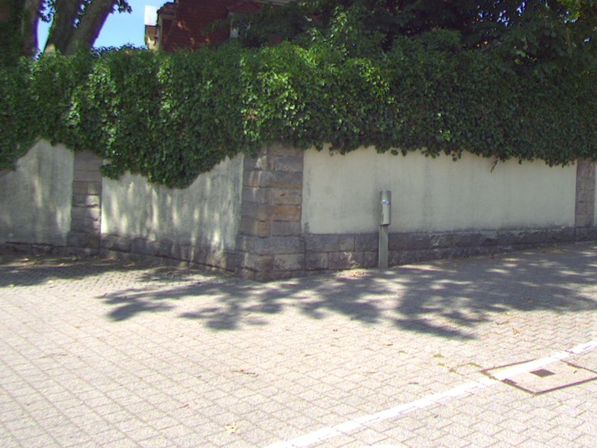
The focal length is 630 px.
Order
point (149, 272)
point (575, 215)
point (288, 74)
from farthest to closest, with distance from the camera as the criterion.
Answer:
point (575, 215) > point (149, 272) > point (288, 74)

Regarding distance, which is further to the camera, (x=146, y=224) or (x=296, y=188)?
(x=146, y=224)

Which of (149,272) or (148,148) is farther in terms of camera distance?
(148,148)

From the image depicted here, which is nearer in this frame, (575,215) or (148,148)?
(148,148)

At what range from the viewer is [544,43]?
10211 millimetres

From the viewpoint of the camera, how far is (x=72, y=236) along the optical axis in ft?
35.9

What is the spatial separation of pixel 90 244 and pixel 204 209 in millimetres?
2501

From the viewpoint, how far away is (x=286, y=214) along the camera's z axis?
833cm

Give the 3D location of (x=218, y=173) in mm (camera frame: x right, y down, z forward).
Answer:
(-1152, -712, 9200)

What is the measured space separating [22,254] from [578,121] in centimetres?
995

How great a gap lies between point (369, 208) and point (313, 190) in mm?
967

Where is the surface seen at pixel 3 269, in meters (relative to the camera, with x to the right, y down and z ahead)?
(-4.21, 0.62, 9.34)

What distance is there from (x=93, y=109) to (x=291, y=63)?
3965 millimetres

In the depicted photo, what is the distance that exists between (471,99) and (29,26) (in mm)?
9418

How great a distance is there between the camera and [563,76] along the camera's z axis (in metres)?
10.4

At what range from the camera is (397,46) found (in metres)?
8.93

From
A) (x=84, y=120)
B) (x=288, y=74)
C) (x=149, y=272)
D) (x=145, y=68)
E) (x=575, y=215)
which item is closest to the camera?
(x=288, y=74)

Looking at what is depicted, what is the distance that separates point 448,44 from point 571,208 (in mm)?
4036

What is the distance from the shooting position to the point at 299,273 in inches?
332

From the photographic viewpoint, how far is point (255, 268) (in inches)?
328

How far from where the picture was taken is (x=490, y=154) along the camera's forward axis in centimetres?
1009

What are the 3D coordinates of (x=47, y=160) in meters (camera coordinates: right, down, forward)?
(-4.33, -1.06, 11.11)

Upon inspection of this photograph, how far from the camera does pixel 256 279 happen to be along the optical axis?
8250 millimetres
